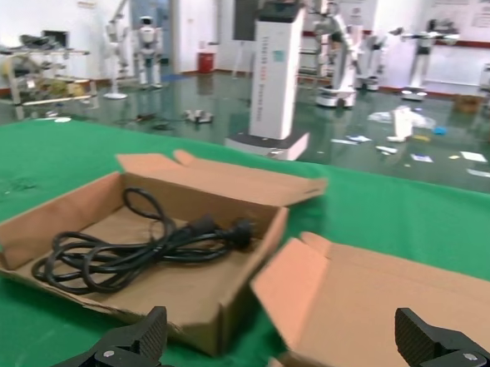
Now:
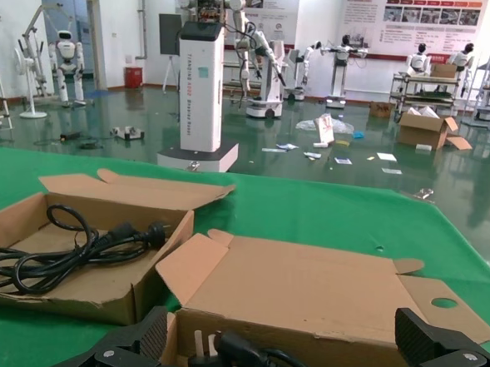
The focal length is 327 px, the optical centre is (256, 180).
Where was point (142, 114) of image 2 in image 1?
[212, 99]
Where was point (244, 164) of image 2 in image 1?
[311, 154]
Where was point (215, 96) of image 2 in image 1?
[289, 82]
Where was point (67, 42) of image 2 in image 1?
[148, 27]
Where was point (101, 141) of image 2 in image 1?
[172, 123]
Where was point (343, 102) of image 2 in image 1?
[422, 94]
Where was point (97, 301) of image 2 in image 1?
[176, 323]
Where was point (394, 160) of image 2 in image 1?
[483, 161]
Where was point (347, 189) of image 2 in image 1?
[463, 194]
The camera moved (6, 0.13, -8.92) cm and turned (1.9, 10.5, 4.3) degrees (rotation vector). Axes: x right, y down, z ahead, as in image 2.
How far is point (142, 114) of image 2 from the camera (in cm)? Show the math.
Same point in image 1: (212, 99)
Lens distortion: small
With the camera's turn undone = (212, 99) rotated by (-1.9, -10.5, -4.3) degrees = (143, 113)
Shift in x = 143 - 142 = 1 px, too small to triangulate
Depth: about 538.0 cm
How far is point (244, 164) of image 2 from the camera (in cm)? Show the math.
Same point in image 1: (311, 154)
Lens distortion: small
With the camera's turn undone = (311, 154) rotated by (-1.9, -10.5, -4.3) degrees = (249, 163)
Shift in x = 249 - 244 = 5 px, too small to triangulate
Depth: about 327.7 cm
